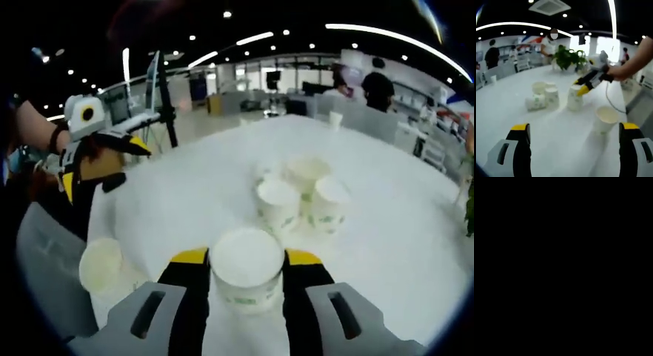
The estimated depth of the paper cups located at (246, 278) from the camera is 8.6 cm.
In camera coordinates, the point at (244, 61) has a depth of 451.7 cm.
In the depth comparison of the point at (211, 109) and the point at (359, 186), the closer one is the point at (359, 186).
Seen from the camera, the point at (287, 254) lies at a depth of 10.2 cm.
